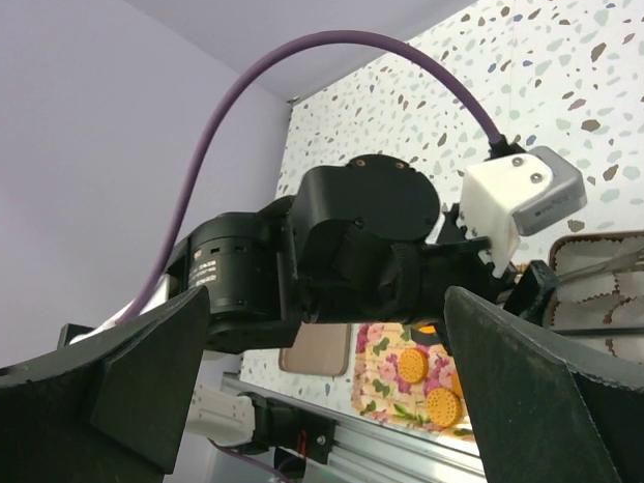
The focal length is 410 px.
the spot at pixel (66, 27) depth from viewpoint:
809 millimeters.
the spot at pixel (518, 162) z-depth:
232 millimeters.
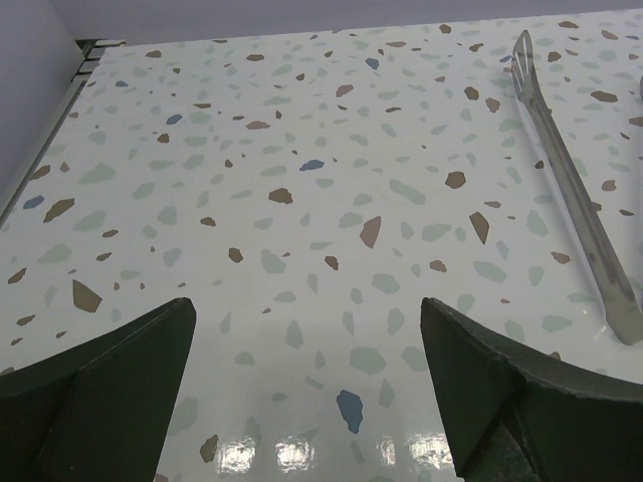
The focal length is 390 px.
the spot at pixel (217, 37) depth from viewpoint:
467 millimeters.
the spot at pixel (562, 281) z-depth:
237 millimeters.
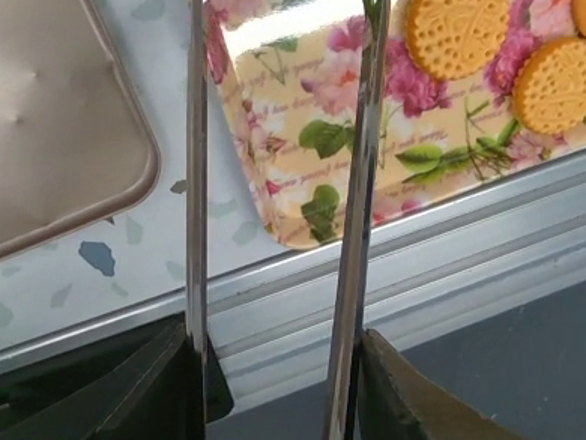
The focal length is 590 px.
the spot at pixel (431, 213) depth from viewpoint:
311 millimeters.
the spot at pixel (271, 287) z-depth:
304 millimeters.
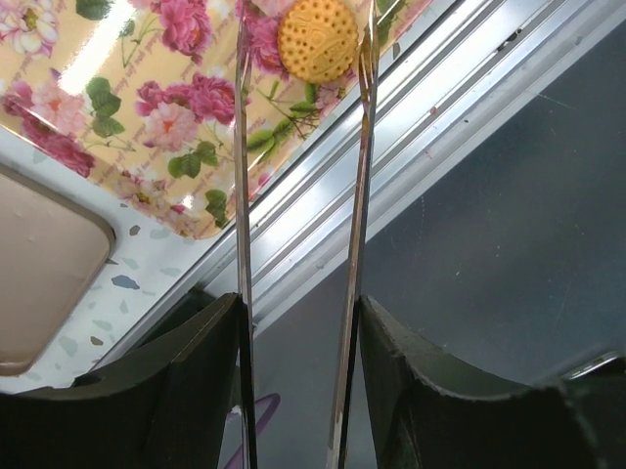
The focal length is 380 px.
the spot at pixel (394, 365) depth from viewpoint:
83 millimeters.
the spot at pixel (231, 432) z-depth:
417 millimeters.
